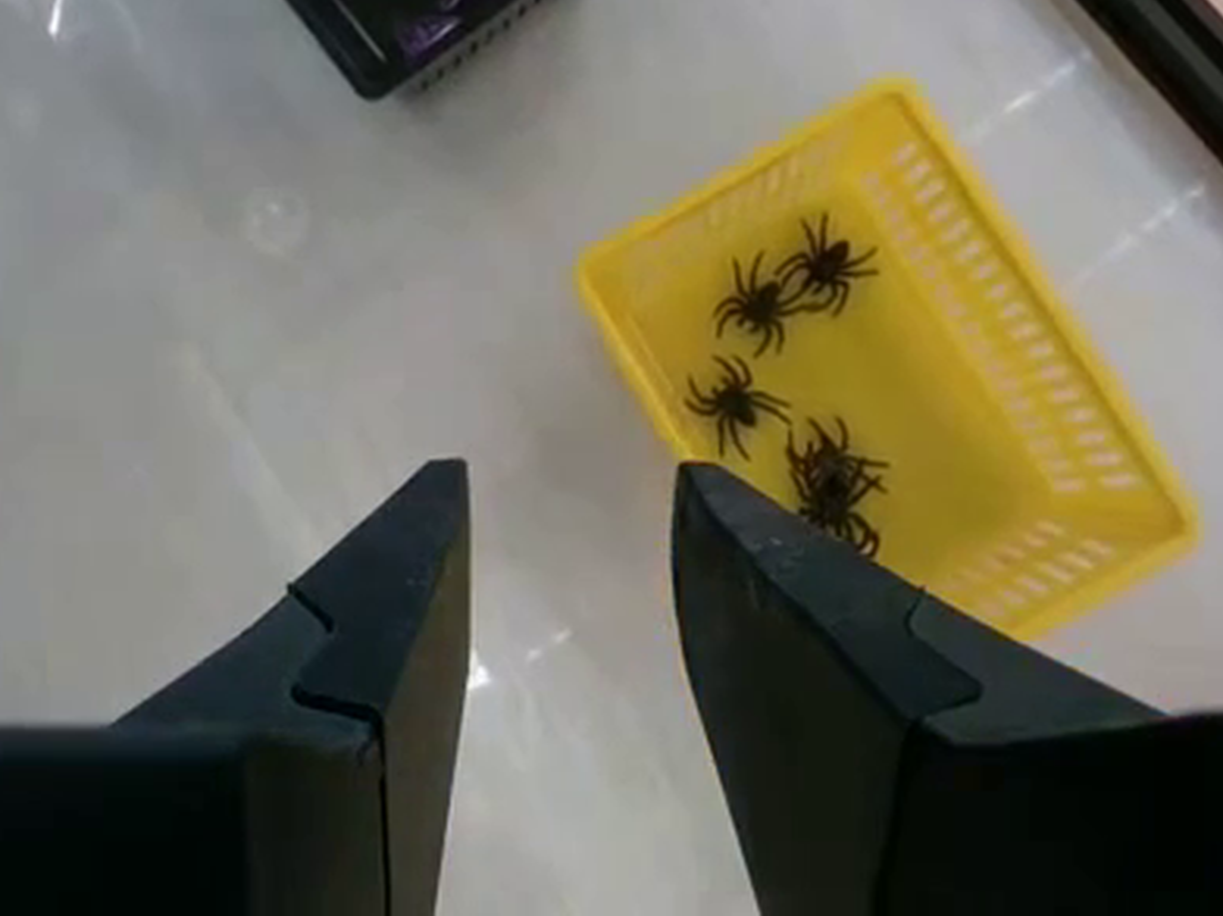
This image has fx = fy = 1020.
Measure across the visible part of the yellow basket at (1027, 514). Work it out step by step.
Real size ≈ 15.3 cm
Edge pixels: (730, 168), (1037, 633)
Apparent size = √((1037 - 730)² + (633 - 168)²) = 557 px
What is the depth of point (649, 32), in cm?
35.7
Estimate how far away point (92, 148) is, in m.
0.371
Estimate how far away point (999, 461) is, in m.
0.323
